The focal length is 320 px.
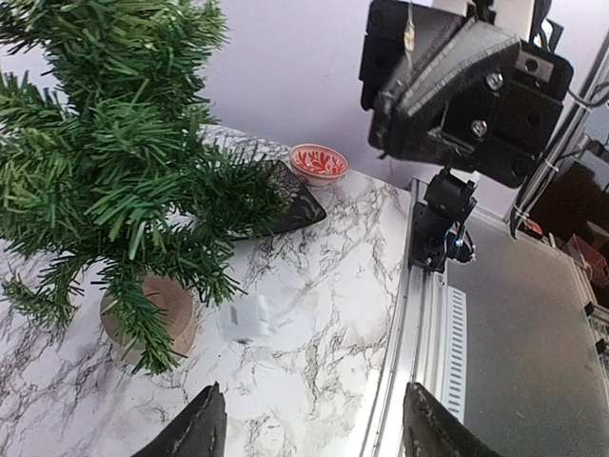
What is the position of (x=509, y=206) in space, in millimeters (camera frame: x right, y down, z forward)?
(513, -74, 719)

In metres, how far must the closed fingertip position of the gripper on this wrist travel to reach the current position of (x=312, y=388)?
0.275

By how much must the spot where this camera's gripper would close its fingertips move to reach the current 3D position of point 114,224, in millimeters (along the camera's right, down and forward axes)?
(-87, -58, 30)

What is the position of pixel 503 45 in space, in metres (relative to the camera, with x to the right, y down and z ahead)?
(0.071, -0.070, 0.089)

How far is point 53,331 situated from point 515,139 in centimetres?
47.6

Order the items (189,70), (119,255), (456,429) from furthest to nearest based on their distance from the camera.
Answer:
(119,255), (189,70), (456,429)

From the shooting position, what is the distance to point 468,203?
49.2 cm

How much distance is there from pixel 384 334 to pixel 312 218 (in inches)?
8.75

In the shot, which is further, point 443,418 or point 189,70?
point 189,70

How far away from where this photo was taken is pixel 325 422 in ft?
1.024

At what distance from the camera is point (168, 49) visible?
0.146 metres

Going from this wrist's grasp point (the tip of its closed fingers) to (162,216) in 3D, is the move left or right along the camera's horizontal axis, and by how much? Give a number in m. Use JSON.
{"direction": "left", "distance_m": 0.066}

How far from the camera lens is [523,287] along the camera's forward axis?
1.837 feet

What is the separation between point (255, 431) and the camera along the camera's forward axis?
0.289 metres

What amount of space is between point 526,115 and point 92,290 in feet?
1.547

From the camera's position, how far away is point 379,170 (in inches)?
31.02

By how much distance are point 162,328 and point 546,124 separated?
24.0 cm

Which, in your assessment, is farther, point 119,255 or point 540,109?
point 119,255

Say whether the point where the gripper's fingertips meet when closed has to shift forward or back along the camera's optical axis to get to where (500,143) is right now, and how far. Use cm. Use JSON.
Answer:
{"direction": "forward", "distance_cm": 3.1}

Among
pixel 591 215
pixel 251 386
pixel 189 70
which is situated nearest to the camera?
pixel 189 70

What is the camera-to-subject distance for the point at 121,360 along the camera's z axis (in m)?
0.304

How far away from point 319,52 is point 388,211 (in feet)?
1.311

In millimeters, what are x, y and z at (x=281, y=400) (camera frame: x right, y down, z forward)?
(-32, 182, 321)

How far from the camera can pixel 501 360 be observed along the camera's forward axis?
41.8 cm

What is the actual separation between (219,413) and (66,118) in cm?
17.7

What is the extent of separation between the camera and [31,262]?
35.0 cm

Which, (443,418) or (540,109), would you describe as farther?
(540,109)
